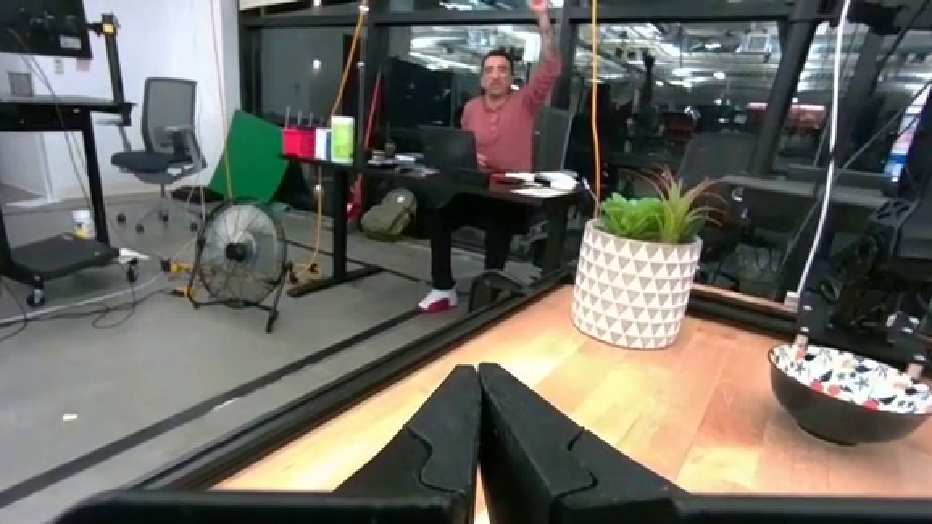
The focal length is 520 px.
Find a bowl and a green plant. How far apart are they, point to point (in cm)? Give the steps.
Bowl: pixel (871, 416), depth ≈ 39.6 cm
Green plant: pixel (663, 218), depth ≈ 58.2 cm
Gap across the image ≈ 19.6 cm
Depth gap = 58.2 - 39.6 = 18.6 cm
Total distance = √(gap across the image² + depth gap²) = √(19.6² + 18.6²) = 27.0 cm
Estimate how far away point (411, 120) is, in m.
3.640
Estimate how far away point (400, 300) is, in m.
2.956
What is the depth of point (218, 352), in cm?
222.0
